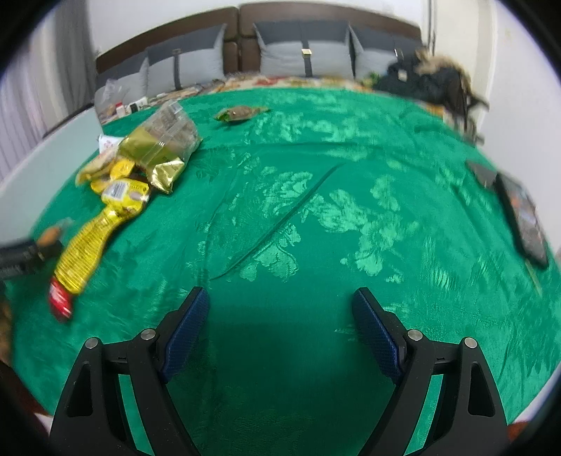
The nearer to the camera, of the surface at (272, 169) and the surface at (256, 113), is the surface at (272, 169).
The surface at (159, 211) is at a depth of 17.5 cm.
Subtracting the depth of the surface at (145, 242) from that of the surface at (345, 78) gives 85.2 cm.
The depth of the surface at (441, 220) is 15.3 cm.
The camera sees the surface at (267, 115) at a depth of 31.8 cm.
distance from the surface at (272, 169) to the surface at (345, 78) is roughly 123.5 cm
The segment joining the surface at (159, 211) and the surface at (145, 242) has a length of 3.6 cm.
